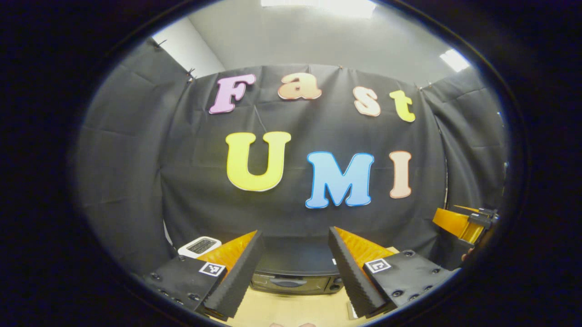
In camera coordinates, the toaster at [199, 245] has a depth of 17.1 in.
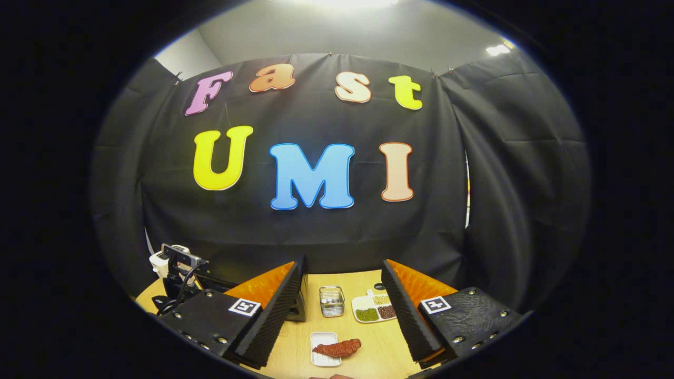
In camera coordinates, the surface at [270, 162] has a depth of 25.6 in.
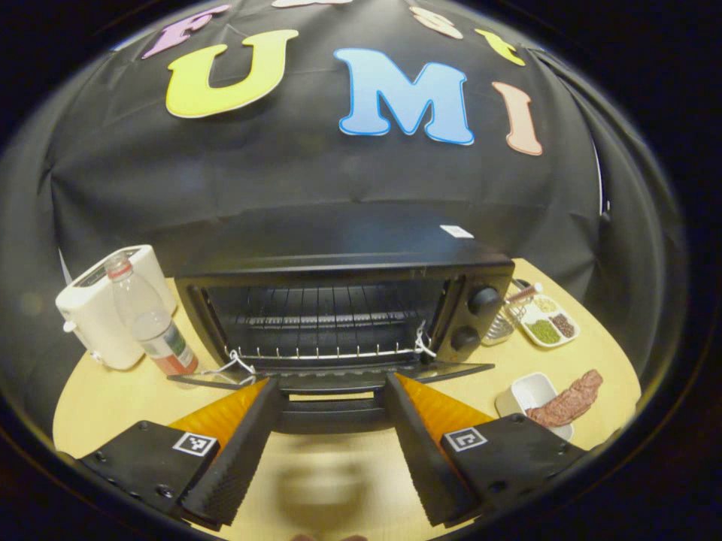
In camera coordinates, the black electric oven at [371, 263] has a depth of 8.0 in.
